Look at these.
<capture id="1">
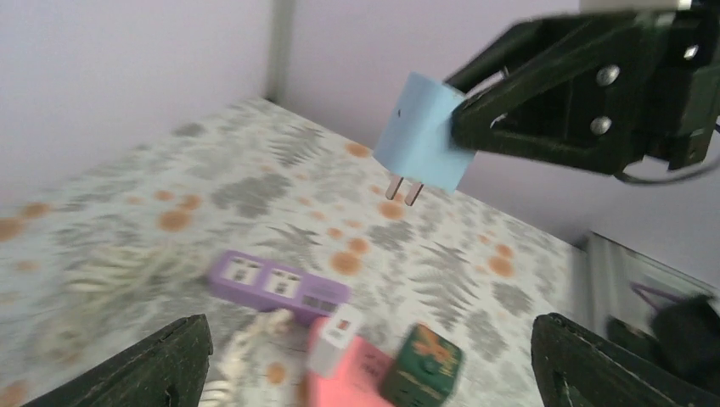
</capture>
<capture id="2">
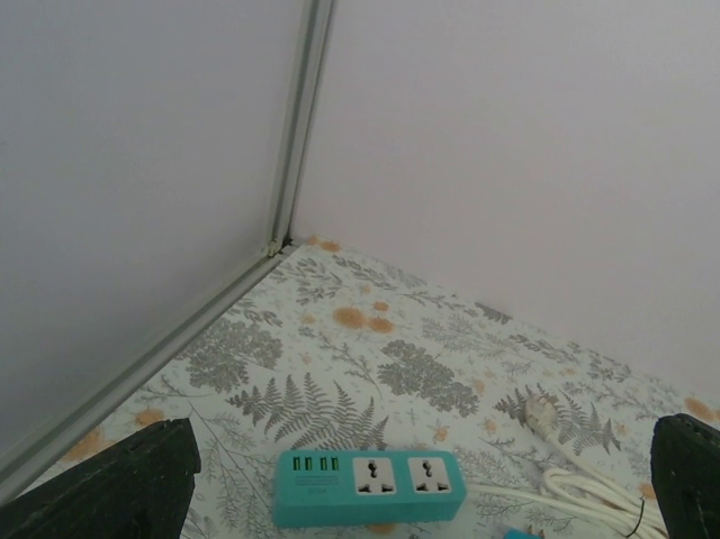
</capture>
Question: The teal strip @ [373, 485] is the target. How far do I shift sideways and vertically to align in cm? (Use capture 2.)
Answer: left: 3.6 / down: 25.5

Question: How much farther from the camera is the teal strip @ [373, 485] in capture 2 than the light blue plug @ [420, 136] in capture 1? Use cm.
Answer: 23.9

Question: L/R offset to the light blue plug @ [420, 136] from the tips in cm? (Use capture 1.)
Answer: right: 2.2

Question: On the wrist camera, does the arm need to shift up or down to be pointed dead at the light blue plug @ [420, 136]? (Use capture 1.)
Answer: up

